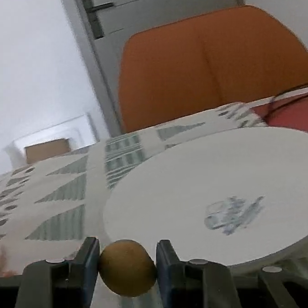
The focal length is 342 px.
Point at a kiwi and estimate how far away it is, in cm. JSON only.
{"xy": [128, 268], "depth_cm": 11.8}
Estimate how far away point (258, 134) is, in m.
0.329
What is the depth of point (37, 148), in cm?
181.7
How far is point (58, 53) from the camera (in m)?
1.675
